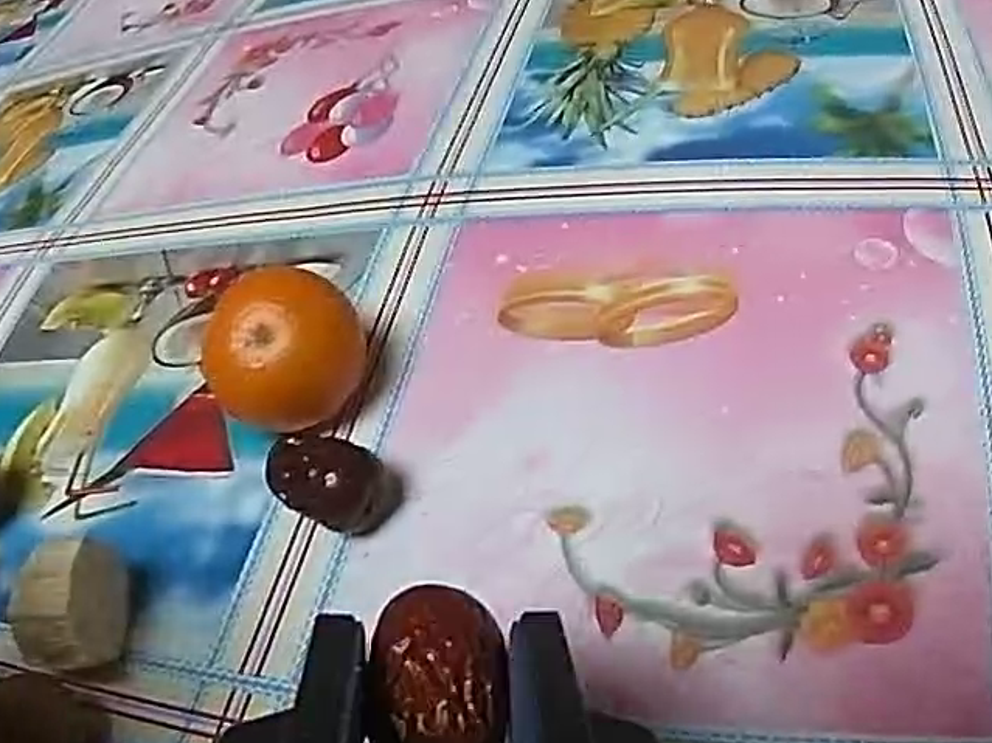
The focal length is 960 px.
Input: If a line-scan sensor read this frame column by column starting from the left edge, which would it capture first, the orange at pixel (287, 345) or the beige chunk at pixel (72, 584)?
Output: the beige chunk
Input: Which side of the frame, left or right, would you cut away to lose the beige chunk while keeping the brown fruit at pixel (435, 646)?
Output: left
Input: If a loop walks image rows from top to bottom, which of the orange at pixel (287, 345) or the beige chunk does it hit first?
Output: the orange
Input: Zoomed in at the top of this image and scrolling down, which of the orange at pixel (287, 345) or the brown fruit at pixel (435, 646) comes into view first?
Output: the orange
Input: If the two objects were actually the same size, which would look smaller in the image, the beige chunk or the brown fruit at pixel (435, 646)?
Output: the beige chunk
